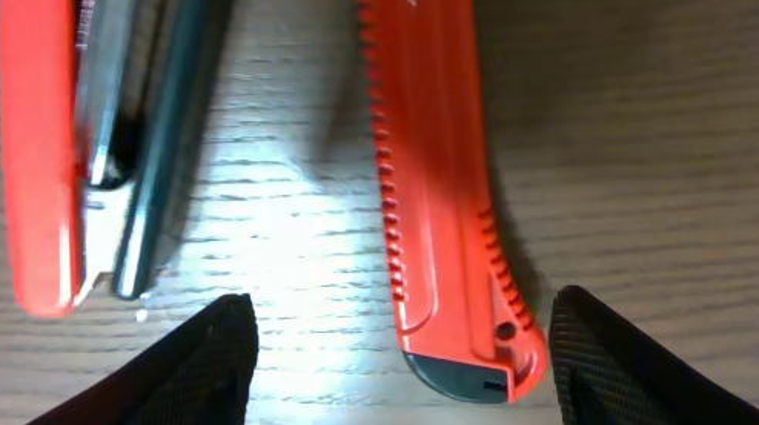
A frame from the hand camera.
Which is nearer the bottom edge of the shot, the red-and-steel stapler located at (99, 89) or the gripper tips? the gripper tips
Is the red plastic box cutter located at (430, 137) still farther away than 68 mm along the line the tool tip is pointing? nope
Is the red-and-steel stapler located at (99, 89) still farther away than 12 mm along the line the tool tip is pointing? yep
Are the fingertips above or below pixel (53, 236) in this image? below
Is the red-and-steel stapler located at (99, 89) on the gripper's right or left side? left
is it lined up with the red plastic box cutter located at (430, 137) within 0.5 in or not nope
